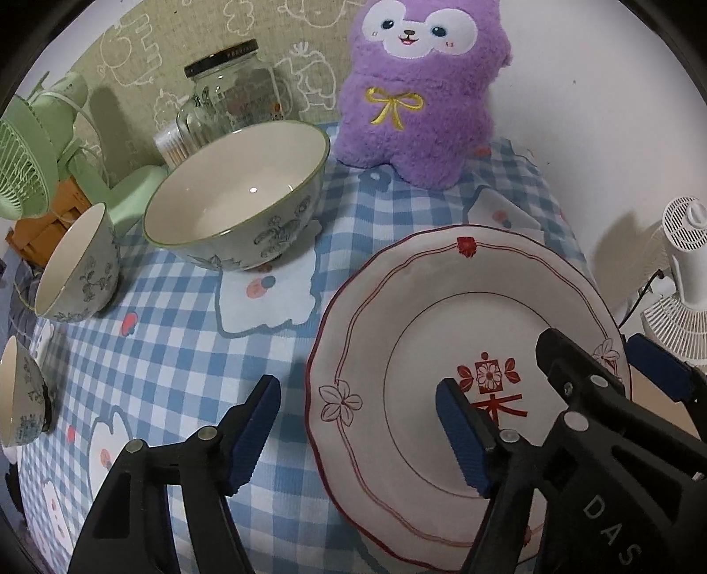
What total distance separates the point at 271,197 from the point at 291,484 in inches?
7.11

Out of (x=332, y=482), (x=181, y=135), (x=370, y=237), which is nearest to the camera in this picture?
(x=332, y=482)

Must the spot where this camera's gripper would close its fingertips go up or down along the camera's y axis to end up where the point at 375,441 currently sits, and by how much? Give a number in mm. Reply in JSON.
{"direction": "down", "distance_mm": 24}

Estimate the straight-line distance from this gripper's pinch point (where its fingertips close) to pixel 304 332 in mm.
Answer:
44

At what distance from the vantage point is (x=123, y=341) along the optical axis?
0.165 m

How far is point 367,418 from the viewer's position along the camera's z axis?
0.375ft

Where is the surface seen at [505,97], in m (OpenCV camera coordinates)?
(0.169, -0.240, 0.203)

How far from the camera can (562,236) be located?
0.559 feet

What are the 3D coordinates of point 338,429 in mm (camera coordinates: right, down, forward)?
(-7, 49, 102)

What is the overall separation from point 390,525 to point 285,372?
97 millimetres

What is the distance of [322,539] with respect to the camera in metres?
0.100

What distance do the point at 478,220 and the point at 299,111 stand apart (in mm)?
245

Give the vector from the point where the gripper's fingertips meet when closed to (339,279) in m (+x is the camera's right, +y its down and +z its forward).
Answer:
(-0.010, -0.053, 0.036)

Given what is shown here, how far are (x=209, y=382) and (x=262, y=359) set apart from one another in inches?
1.56

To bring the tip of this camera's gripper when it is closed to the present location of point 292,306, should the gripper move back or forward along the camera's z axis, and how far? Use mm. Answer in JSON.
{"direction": "forward", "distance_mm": 34}

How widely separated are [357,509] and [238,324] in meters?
0.128

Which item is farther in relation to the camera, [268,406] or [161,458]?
[268,406]

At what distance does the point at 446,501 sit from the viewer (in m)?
0.097

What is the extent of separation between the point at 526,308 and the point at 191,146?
36.2 cm

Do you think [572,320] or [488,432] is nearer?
[488,432]

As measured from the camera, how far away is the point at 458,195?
0.195 m

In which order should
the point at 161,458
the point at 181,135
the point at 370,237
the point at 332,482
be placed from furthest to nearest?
the point at 181,135
the point at 370,237
the point at 332,482
the point at 161,458

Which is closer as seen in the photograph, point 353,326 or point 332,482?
point 332,482

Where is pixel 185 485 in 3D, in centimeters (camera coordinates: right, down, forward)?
(-4.5, 4.7, 5.0)

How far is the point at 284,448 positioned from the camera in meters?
0.126

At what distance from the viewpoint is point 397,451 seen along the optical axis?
11.6 cm

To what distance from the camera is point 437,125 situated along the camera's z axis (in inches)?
6.15
